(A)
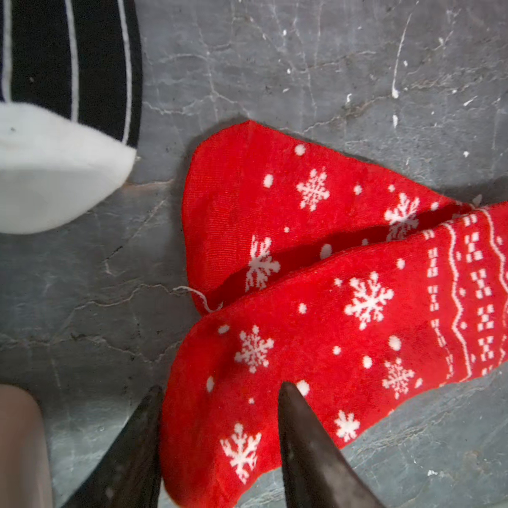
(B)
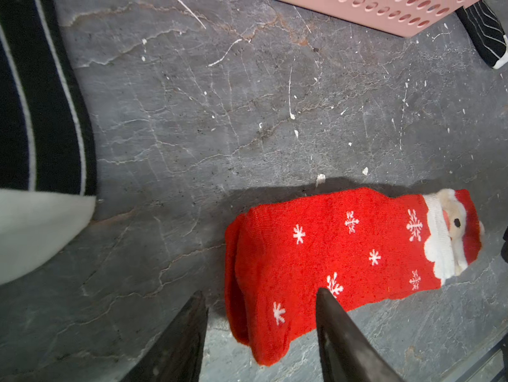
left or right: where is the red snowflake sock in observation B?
right
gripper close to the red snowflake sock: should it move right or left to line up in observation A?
right
